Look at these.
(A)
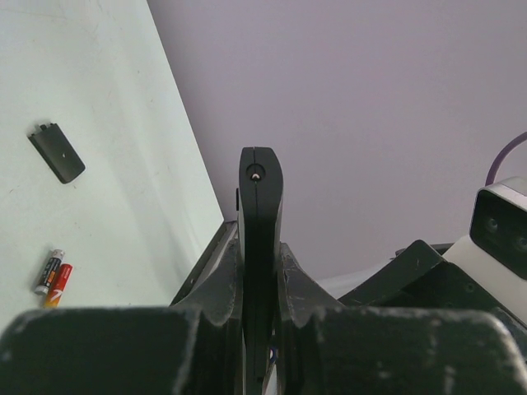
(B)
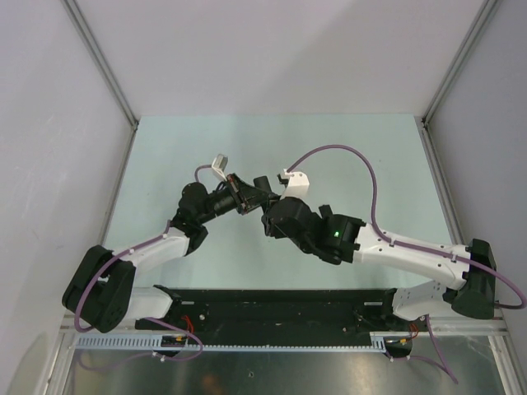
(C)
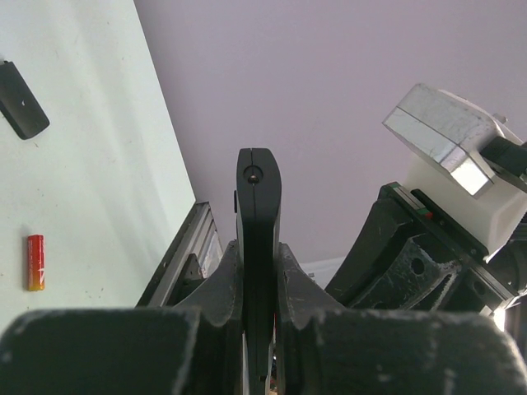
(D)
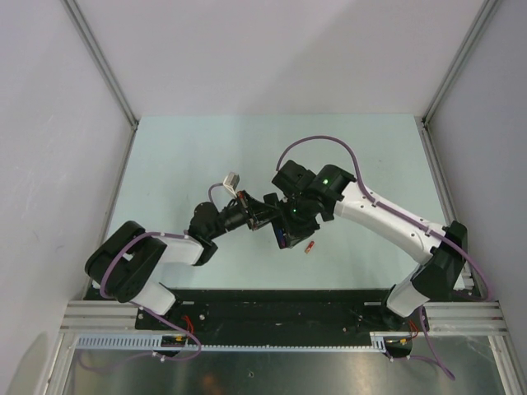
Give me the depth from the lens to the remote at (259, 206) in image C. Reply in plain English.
It's 0.093 metres away.
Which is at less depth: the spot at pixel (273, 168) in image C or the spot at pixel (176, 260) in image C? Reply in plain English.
The spot at pixel (273, 168) in image C is closer to the camera.
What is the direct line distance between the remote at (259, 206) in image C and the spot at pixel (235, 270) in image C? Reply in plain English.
They're about 0.026 metres apart.
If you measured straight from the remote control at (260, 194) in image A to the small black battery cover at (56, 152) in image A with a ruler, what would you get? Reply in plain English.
It comes to 0.315 metres.
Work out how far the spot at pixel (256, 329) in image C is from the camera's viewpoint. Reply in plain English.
Close to 0.105 metres.
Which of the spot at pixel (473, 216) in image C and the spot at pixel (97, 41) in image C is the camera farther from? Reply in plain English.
That would be the spot at pixel (97, 41) in image C.
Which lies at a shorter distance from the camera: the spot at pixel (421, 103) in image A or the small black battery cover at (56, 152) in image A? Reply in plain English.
The small black battery cover at (56, 152) in image A, it seems.
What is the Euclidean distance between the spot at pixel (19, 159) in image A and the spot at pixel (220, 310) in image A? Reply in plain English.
Roughly 0.312 metres in a straight line.
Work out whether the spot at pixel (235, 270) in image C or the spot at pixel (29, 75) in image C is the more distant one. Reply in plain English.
The spot at pixel (29, 75) in image C.
